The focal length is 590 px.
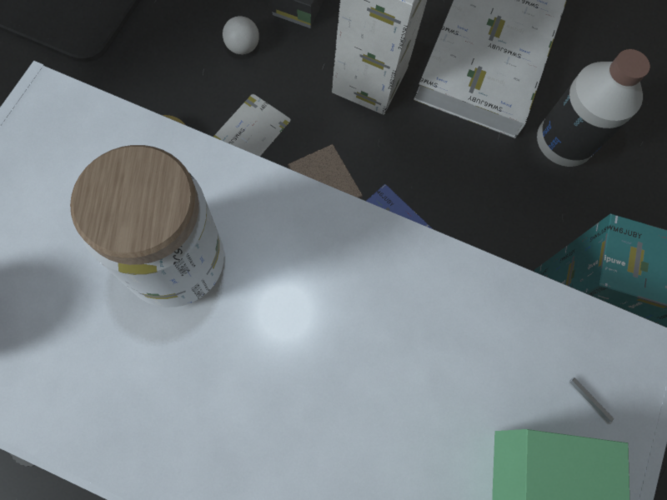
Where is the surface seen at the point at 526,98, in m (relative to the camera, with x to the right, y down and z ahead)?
(0.208, -0.163, 0.638)

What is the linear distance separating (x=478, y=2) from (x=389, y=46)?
19.2 centimetres

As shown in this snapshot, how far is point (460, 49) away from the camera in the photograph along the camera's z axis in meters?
0.653

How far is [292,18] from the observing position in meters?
0.683

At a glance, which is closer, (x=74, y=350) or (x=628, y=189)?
(x=74, y=350)

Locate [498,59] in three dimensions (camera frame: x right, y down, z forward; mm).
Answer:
(182, -210, 652)

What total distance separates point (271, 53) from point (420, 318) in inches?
16.64

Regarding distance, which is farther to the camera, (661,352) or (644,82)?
(644,82)

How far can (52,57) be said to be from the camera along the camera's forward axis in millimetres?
657

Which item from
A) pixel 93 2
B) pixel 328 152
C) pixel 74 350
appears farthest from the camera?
pixel 93 2

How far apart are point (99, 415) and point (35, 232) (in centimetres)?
12.4

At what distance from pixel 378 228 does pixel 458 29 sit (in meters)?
0.374

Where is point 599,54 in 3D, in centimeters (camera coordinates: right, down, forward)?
(31.5, -23.1, 69.9)

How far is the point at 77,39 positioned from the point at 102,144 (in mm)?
330

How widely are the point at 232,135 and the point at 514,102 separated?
30.6 cm

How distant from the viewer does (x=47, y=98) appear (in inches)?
15.96

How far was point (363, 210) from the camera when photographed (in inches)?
15.45

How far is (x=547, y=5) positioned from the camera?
678 millimetres

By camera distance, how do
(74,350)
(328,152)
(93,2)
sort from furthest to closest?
1. (93,2)
2. (328,152)
3. (74,350)

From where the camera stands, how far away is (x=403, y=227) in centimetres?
39.0

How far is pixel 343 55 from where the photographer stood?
1.943ft

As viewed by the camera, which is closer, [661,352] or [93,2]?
[661,352]

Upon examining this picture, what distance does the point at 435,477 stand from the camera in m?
0.343
